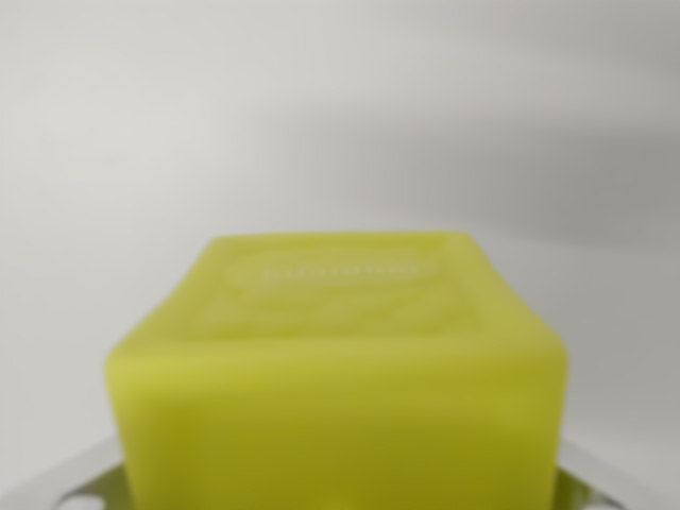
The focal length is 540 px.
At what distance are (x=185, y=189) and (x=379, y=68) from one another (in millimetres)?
121

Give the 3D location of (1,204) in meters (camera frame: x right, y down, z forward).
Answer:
(-0.190, -0.029, 0.297)

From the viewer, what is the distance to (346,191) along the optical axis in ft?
0.957

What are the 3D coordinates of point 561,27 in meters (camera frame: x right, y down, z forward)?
(0.104, -0.113, 0.266)

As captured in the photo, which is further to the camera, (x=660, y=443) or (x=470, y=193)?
(x=660, y=443)

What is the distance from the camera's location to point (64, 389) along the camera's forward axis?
0.331 metres

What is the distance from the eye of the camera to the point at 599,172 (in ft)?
0.940

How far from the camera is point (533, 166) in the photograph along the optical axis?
0.286m

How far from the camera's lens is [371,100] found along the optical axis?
0.911 ft

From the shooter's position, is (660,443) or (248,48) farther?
(660,443)

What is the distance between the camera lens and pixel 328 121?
0.281m

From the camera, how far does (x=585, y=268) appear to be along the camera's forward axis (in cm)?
30.2

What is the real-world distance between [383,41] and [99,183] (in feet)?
0.551

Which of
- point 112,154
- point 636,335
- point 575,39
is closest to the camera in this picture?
point 575,39

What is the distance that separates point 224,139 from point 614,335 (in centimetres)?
24.6

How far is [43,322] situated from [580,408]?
325 millimetres

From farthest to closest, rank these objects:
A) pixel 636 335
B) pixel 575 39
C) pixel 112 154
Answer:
1. pixel 636 335
2. pixel 112 154
3. pixel 575 39

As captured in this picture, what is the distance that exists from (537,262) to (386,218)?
3.49 inches

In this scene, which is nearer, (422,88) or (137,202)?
(422,88)

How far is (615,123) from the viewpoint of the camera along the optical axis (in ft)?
0.914

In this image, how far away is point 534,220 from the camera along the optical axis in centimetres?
29.5

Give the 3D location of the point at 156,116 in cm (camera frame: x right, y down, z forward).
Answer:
(-10.0, -7.3, 28.2)

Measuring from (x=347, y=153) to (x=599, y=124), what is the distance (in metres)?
0.131
